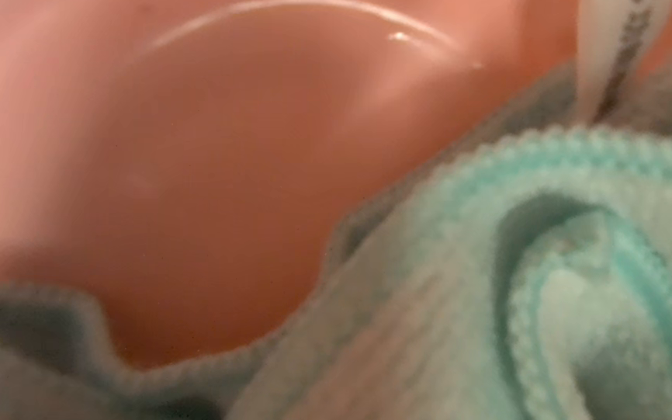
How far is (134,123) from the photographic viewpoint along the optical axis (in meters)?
0.094

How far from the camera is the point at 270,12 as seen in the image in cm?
8.9

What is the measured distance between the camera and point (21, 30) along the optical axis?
8.4 cm

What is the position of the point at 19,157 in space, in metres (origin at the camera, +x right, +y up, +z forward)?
(-0.044, 0.007, 0.092)

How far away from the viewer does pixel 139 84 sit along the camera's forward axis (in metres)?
0.092

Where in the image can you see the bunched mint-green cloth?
[461,386]

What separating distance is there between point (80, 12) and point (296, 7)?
0.095 feet

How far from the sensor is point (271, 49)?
0.301ft

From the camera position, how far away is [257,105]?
0.095 m

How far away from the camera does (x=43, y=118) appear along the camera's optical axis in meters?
0.090

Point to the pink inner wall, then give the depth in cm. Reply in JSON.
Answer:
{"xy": [139, 64], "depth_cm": 9.1}

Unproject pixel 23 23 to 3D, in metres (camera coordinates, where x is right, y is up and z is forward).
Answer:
(-0.039, 0.023, 0.084)

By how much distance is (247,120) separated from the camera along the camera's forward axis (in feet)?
0.316
